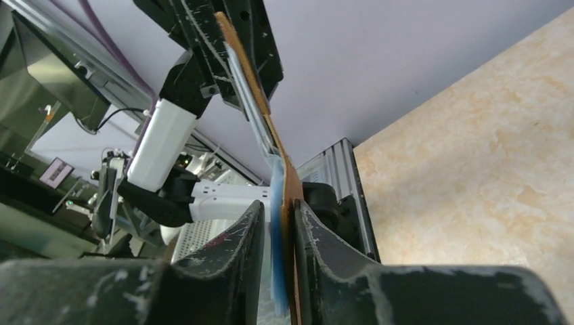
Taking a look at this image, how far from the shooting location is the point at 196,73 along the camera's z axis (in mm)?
346

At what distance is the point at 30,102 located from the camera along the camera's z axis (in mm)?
3552

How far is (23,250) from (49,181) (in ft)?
5.996

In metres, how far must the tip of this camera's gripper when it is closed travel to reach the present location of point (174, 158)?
0.341

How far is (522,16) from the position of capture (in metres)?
0.597

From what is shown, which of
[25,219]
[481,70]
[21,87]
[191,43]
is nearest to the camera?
[191,43]

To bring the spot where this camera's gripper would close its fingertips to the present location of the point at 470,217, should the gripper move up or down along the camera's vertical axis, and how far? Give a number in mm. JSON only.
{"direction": "down", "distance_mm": 61}

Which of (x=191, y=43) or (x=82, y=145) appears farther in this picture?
(x=82, y=145)

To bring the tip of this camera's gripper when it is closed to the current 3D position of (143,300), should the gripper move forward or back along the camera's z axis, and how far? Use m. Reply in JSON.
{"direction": "back", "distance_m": 0.118}

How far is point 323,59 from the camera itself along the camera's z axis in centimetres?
67.7

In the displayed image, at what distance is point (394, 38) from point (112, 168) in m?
0.702

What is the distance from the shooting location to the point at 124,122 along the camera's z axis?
3.077 metres

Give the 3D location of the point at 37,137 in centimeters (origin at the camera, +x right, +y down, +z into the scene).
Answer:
(-265.1, -28.4, 306.9)

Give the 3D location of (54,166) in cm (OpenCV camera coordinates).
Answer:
(-252.3, 1.9, 313.5)

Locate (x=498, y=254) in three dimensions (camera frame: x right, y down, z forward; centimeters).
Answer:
(28.9, 12.3, 39.6)

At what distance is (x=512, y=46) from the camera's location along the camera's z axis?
589 millimetres

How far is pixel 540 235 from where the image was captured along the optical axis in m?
0.375

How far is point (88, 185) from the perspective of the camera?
3.197 meters

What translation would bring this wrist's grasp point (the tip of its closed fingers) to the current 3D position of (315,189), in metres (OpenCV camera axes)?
(0.054, 0.024, 0.384)

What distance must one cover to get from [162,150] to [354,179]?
43.4cm

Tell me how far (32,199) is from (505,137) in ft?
16.983

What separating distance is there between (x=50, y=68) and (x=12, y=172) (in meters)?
4.442

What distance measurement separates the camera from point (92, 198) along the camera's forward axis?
119.87 inches

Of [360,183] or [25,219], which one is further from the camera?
[25,219]

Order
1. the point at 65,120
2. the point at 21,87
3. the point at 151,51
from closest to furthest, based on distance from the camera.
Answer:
the point at 151,51, the point at 65,120, the point at 21,87

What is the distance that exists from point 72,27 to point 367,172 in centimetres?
72.9

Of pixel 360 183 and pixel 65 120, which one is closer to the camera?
pixel 360 183
